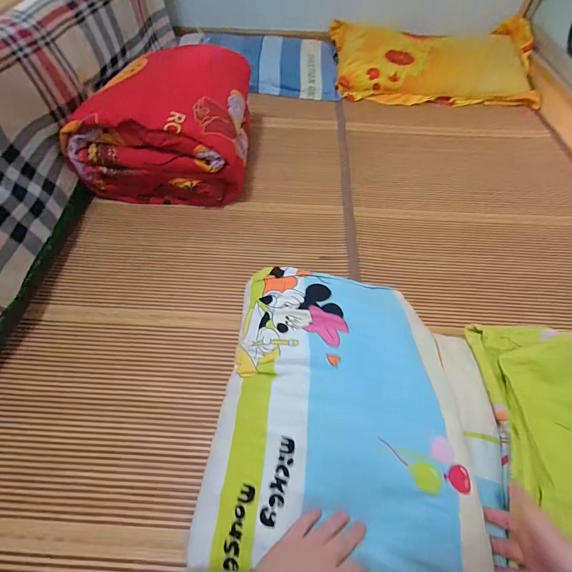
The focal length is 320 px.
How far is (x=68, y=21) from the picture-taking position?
2.566ft

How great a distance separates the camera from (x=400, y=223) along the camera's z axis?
945mm

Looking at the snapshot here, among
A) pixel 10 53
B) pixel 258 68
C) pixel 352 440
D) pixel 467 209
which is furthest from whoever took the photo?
pixel 258 68

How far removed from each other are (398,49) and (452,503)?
146.9cm

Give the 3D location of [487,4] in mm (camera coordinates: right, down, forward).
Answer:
(864, -1208, 1392)

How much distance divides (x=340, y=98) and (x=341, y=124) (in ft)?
0.666

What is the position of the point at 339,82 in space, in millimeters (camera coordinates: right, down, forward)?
(203, -777, 1235)

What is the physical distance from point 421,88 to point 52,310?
1383mm

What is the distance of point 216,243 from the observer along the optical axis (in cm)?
88.9

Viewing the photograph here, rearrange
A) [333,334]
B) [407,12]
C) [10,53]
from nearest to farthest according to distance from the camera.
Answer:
[333,334], [10,53], [407,12]

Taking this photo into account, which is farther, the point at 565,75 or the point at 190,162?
the point at 565,75

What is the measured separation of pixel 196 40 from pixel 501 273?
4.597ft

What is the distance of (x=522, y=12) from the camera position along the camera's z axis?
1.232m

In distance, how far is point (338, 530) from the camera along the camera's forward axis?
14.49 inches

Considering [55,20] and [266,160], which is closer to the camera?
[55,20]

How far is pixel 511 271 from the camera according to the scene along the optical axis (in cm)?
90.0

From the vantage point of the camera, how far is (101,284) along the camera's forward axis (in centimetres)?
81.1

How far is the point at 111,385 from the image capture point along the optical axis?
0.752 meters

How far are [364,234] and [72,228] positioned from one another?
77.2cm

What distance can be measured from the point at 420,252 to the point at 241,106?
2.146ft

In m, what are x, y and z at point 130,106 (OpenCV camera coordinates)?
(-0.362, -0.418, 0.755)

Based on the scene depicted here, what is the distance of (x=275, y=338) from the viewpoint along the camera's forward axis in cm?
49.7

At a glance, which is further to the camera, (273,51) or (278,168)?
(273,51)
